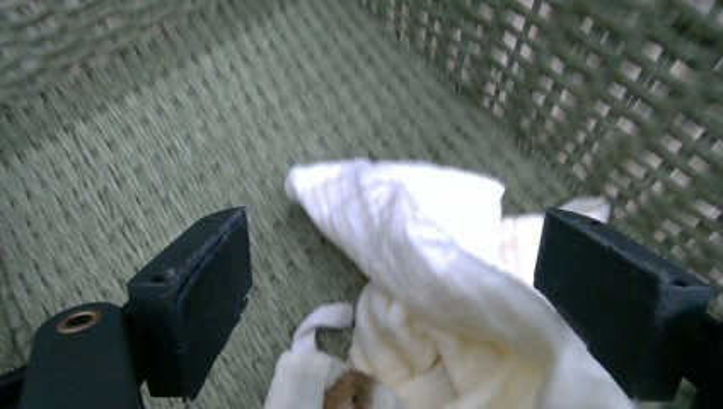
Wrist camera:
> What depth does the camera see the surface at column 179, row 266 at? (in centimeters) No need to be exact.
Around 7 centimeters.
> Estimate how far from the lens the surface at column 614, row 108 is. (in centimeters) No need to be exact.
It's roughly 15 centimeters from the lens.
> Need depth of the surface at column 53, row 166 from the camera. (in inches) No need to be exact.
About 9 inches.
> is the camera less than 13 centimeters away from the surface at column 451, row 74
No.
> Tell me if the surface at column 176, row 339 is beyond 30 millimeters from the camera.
Yes.
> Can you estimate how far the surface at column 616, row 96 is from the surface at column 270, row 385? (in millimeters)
191 millimeters
